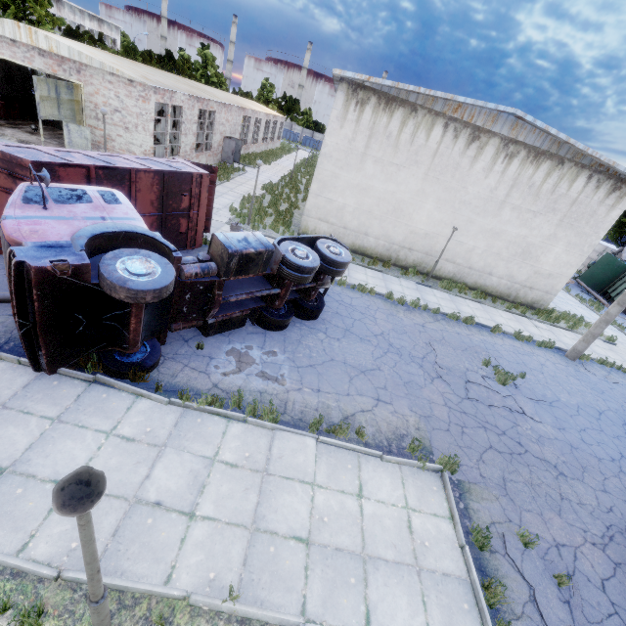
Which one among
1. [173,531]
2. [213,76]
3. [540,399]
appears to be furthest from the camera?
[213,76]

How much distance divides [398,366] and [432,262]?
422 inches

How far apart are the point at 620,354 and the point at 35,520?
25283 millimetres

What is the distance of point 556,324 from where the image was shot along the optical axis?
18984mm

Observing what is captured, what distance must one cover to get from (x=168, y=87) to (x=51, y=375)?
19.6 meters

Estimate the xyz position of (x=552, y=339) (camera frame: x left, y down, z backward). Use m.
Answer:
(-12.69, 1.43, -16.61)

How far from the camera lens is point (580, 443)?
9836 mm

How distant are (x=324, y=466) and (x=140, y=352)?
4960 millimetres

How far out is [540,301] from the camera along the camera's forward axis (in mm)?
19703

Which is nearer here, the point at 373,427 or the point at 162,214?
the point at 373,427

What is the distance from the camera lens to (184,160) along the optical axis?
1245 centimetres

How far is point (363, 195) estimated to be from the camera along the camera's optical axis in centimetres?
1734

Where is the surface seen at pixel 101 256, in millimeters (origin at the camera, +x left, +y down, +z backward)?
(4223, -1122, -6242)

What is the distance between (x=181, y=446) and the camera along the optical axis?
609 centimetres

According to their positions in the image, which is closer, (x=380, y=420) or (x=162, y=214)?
(x=380, y=420)

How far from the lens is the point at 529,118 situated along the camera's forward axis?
14.6m

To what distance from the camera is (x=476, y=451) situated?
27.1 feet

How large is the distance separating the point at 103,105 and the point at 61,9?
50730 mm

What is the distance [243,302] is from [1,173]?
22.5ft

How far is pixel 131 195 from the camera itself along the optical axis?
10.1m

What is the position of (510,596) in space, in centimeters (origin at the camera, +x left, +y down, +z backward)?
(-350, 503, -556)

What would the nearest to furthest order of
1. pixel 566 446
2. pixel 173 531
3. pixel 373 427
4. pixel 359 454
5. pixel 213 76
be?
pixel 173 531 → pixel 359 454 → pixel 373 427 → pixel 566 446 → pixel 213 76

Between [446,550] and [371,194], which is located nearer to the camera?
[446,550]
